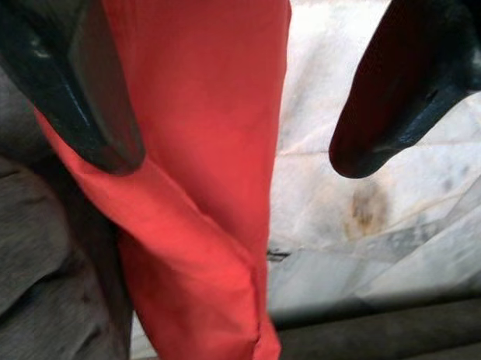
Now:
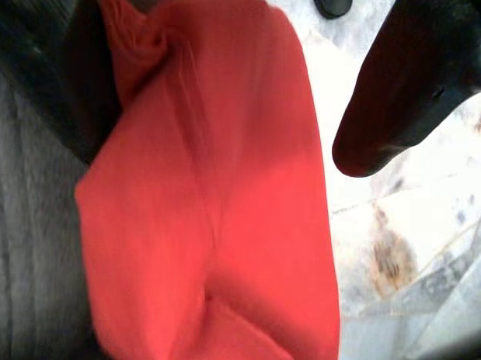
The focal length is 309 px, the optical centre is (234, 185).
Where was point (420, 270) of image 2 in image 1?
[391, 224]
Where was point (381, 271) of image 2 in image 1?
[354, 216]
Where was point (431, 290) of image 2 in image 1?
[396, 244]
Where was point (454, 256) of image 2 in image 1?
[428, 219]
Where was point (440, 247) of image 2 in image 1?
[418, 208]
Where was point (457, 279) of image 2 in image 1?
[424, 240]
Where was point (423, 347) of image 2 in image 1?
[373, 289]
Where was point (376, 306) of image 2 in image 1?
[341, 245]
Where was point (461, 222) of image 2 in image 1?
[446, 189]
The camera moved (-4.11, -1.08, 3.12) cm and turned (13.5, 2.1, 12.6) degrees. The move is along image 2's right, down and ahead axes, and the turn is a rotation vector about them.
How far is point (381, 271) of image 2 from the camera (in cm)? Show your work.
Match in image 1: (354, 216)
Lens distortion: small
Without the rotation = (354, 216) rotated by (-13.5, -2.1, -12.6) degrees = (358, 264)
Shift in x = 358 − 381 = -23 px
Pixels from centre = 358 − 234 = 124 px
Depth = (focal length × move right − pixels from centre × move ahead) / shift = (309 × (-4.11) − 124 × 3.12) / (-23) = (-1269.99 − 386.88) / (-23) = -1656.87 / (-23) = 72.0 cm
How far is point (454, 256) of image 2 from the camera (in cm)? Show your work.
Match in image 1: (428, 219)
Lens distortion: small
Without the rotation = (428, 219) rotated by (-13.5, -2.1, -12.6) degrees = (430, 250)
Shift in x = 430 − 454 = -24 px
Pixels from centre = 430 − 234 = 196 px
Depth = (focal length × move right − pixels from centre × move ahead) / shift = (309 × (-4.11) − 196 × 3.12) / (-24) = (-1269.99 − 611.52) / (-24) = -1881.51 / (-24) = 78.4 cm
